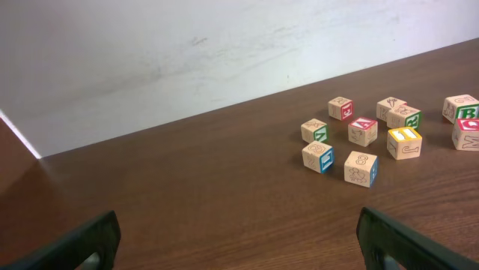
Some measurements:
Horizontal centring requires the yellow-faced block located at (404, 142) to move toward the left.
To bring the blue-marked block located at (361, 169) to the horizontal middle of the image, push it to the left.
